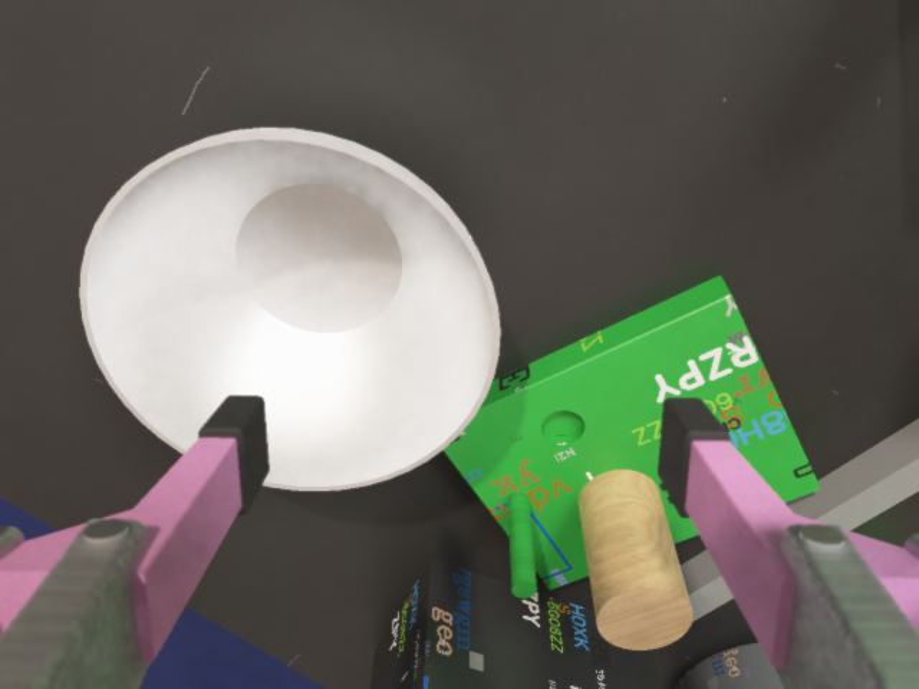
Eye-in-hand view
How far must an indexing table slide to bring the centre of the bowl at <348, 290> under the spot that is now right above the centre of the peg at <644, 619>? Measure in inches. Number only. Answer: 5.1
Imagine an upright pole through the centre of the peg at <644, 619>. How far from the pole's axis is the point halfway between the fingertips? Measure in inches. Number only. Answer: 4.6
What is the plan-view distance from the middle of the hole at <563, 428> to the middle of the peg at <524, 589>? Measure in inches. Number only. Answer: 1.3
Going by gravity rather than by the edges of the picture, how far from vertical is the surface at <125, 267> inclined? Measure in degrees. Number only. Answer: 27
